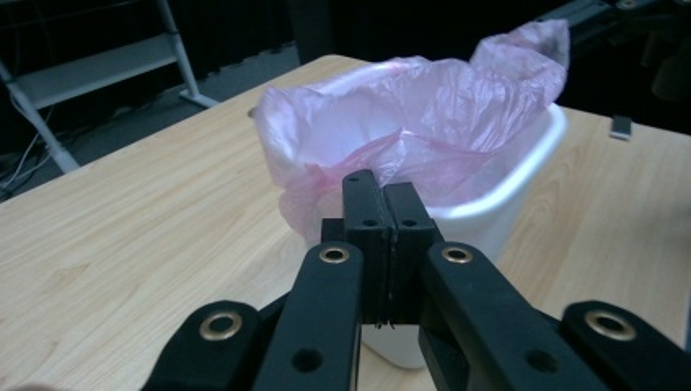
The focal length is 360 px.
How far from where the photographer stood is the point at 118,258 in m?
0.328

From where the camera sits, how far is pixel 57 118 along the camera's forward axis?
1829mm

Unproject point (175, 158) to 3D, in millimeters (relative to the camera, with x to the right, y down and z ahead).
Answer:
(-220, -48, 455)

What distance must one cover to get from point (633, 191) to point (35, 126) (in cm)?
211.9

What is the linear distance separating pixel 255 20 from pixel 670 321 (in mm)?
2730

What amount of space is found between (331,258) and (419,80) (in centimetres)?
12.0

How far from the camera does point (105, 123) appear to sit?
78.32 inches

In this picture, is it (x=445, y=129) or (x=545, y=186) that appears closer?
(x=445, y=129)

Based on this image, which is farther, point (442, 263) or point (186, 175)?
point (186, 175)

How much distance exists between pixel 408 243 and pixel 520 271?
25.2 centimetres

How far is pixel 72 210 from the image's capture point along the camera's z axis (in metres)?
0.385

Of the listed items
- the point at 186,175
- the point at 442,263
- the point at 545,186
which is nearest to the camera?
the point at 442,263

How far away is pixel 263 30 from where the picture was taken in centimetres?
256.0

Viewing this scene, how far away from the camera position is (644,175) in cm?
37.7

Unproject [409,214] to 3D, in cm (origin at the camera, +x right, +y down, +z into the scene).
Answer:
(1.6, 0.5, 9.0)

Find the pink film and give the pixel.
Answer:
(424,123)

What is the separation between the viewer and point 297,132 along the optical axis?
0.156 meters

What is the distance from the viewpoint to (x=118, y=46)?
1864 mm
